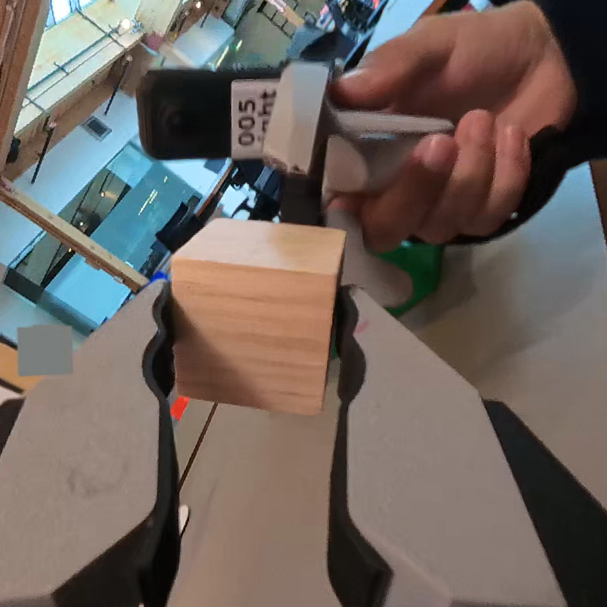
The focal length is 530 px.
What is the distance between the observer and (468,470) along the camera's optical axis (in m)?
0.081

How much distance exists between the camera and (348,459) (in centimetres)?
8.1

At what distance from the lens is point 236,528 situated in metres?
0.493

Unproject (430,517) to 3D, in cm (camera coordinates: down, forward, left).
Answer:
(3.0, 7.3, -1.7)

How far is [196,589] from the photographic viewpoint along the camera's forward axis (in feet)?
1.587

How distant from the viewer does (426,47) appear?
0.236 meters

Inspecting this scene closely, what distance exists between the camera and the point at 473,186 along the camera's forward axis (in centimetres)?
23.4

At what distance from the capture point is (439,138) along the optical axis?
0.225 meters

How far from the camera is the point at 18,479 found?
7.3cm

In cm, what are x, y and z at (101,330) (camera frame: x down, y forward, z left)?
(0.6, 10.8, 4.3)

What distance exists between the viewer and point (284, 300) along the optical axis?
0.122 metres

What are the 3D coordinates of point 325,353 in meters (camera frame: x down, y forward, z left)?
(0.012, 0.126, -0.004)
